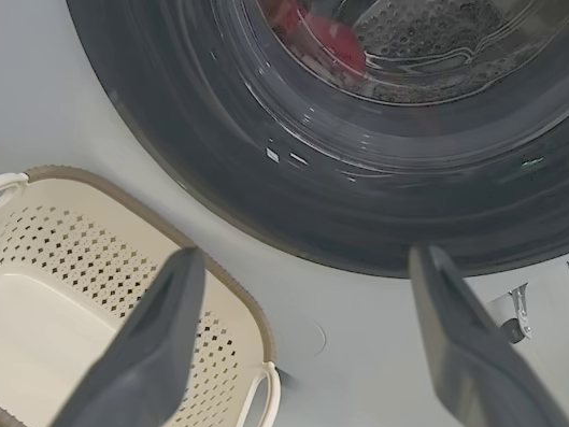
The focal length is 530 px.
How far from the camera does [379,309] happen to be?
0.52m

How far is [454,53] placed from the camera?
0.40 m

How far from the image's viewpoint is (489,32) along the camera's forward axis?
1.264 feet

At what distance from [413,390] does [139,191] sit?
22.52 inches

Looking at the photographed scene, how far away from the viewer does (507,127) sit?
383mm

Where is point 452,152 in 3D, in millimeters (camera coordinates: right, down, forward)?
(129, -46, 397)

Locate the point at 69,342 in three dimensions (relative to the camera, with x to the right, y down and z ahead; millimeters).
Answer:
(-196, 119, 493)

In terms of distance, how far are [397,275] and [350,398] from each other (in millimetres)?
360

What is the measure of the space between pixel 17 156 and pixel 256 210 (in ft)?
0.73

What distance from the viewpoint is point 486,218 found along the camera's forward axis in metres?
0.38

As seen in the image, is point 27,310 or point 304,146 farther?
point 27,310

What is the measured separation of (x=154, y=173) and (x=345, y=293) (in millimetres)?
210

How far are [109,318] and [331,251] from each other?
0.24 m

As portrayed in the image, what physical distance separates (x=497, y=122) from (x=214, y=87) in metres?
0.21

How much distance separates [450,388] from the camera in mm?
77

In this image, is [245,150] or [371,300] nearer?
[245,150]

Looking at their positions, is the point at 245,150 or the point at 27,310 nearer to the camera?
the point at 245,150

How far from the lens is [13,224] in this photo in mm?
437

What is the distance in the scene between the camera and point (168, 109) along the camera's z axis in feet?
1.19

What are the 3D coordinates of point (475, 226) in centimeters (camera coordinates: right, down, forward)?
(14.1, 1.0, 38.5)

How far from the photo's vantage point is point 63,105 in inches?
16.19
